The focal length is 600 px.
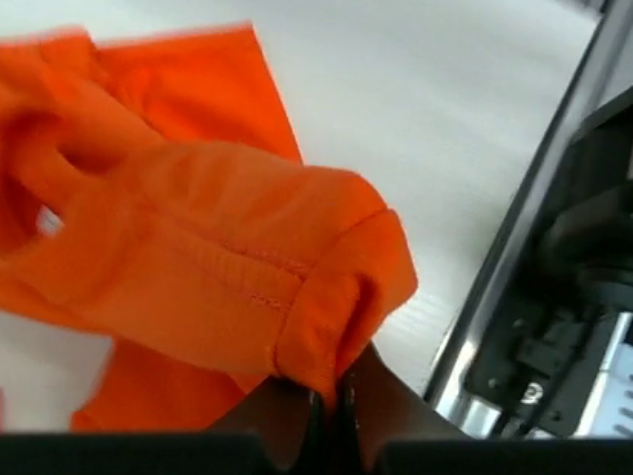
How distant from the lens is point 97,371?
0.351 meters

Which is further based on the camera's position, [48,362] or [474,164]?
[474,164]

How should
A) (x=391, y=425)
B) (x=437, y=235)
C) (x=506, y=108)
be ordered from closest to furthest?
(x=391, y=425)
(x=437, y=235)
(x=506, y=108)

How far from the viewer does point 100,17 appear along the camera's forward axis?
42.8 cm

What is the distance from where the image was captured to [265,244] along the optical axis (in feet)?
0.409

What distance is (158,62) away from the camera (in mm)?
387

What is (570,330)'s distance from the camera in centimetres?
35.2

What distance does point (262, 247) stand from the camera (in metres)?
0.125

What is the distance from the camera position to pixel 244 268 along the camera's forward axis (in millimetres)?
126

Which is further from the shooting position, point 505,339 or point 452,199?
point 452,199

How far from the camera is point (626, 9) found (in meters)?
0.438

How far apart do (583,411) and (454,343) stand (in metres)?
0.084

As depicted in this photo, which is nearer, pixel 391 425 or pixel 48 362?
pixel 391 425

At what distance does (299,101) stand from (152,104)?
9.8 cm

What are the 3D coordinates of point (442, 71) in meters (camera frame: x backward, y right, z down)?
(-0.421, 0.089, -0.117)

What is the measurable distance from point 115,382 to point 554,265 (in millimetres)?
260

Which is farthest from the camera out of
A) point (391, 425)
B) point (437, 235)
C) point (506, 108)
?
point (506, 108)

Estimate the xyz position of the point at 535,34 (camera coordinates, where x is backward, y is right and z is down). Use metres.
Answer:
(-0.433, 0.160, -0.148)

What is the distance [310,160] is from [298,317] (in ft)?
0.975

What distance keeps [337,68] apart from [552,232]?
20.7 centimetres

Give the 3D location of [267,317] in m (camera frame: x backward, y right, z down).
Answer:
(-0.116, -0.009, 0.016)

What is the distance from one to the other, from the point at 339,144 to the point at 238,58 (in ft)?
0.290

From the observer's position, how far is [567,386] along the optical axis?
1.132ft
